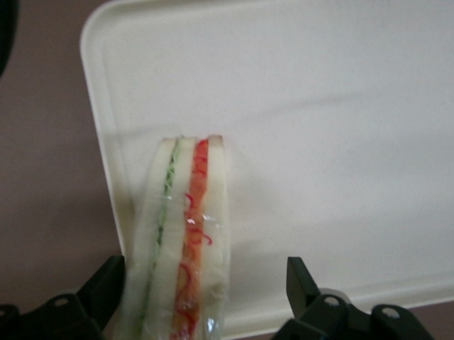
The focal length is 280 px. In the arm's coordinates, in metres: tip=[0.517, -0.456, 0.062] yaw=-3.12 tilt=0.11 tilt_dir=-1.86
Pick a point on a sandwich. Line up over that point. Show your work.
Sandwich: pixel (183, 241)
Where the gripper would land: (208, 261)
Gap right in the image ≈ -0.013 m
Gap up in the image ≈ 0.018 m
Image right, in the arm's axes = (cos(yaw), sin(yaw)) = (cos(-3.12), sin(-3.12)) = (-1.000, -0.022)
Image up, in the arm's axes = (-sin(yaw), cos(yaw)) = (0.022, -1.000)
Move = gap right × image right + gap up × image up = -0.013 × (-1.000, -0.022) + 0.018 × (0.022, -1.000) = (0.013, -0.018) m
Goal = tip + move = (0.517, -0.456) + (0.013, -0.018) = (0.530, -0.474) m
Length of the move = √(0.013² + (-0.018)²) = 0.022 m
Already lined up (within 0.02 m)? 0.022 ≥ 0.02, so no
